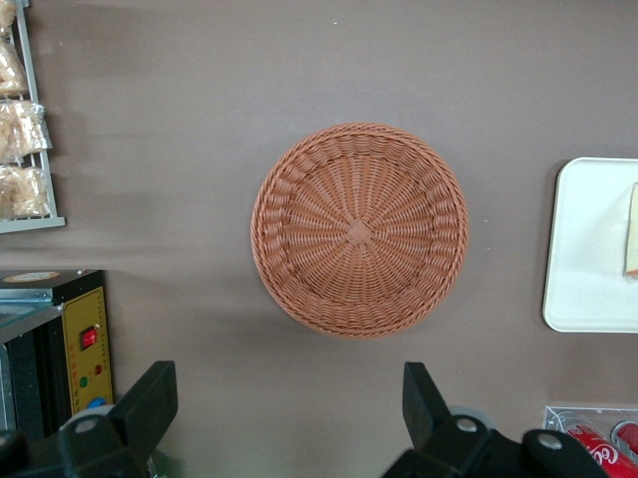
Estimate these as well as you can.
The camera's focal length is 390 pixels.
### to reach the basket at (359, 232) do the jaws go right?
Yes.

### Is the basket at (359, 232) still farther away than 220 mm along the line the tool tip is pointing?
Yes.

